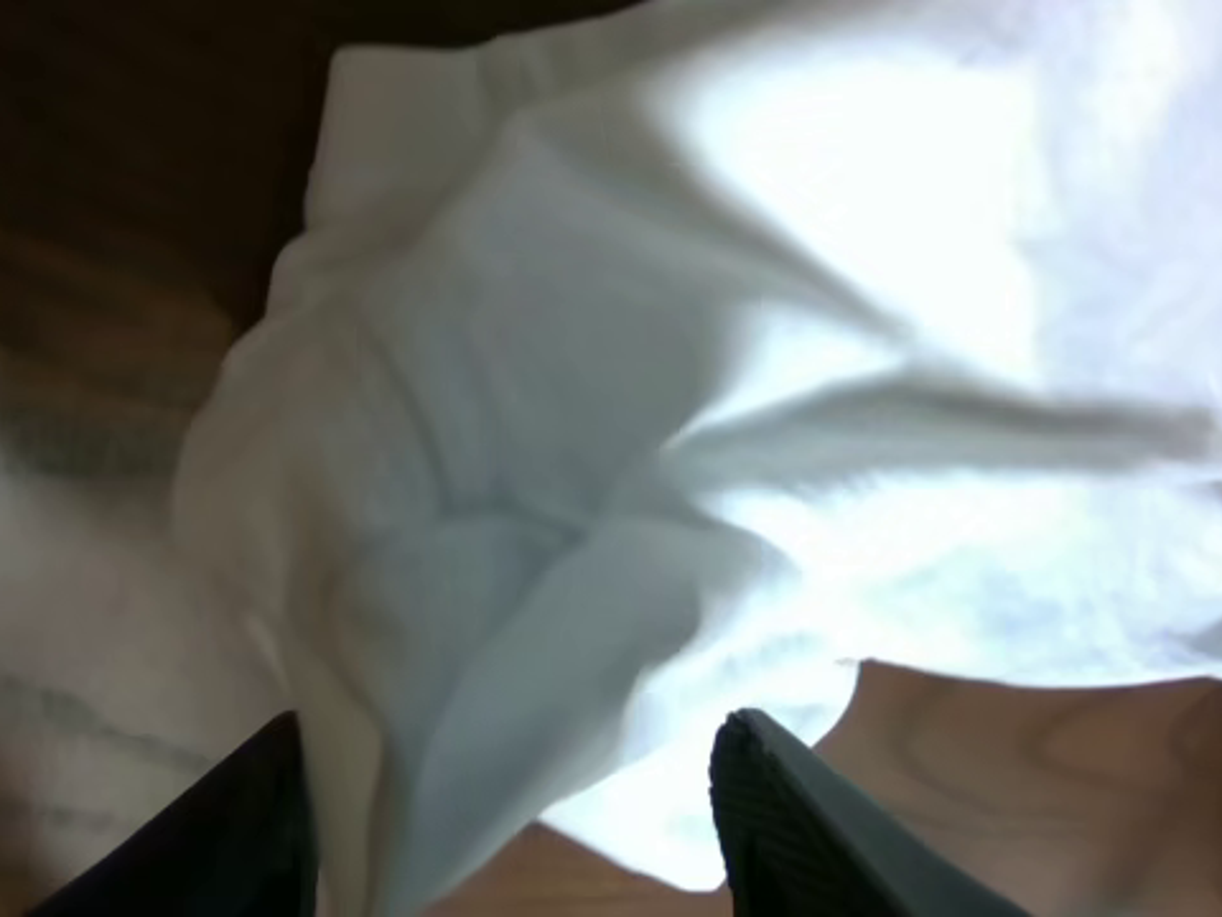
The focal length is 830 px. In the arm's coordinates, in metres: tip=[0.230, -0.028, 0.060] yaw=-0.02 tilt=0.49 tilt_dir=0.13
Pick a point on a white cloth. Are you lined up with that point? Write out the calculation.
White cloth: at (780, 368)
Going straight down, the gripper lands at: (335, 507)
Gap right in the image: about 0.094 m
Gap up in the image: about 0.019 m
Image right, in the arm's axes = (cos(yaw), sin(yaw)) = (cos(-0.02), sin(-0.02)) = (1.000, -0.020)
Image up, in the arm's axes = (-sin(yaw), cos(yaw)) = (0.020, 1.000)
Move = gap right * image right + gap up * image up = 0.094 * (1.000, -0.020) + 0.019 * (0.020, 1.000) = (0.094, 0.017) m
New position = tip + move = (0.230, -0.028) + (0.094, 0.017) = (0.324, -0.011) m
Distance to move = sqrt(0.094^2 + 0.017^2) = 0.096 m
Lined up (within 0.02 m)? 0.096 >= 0.02, so no
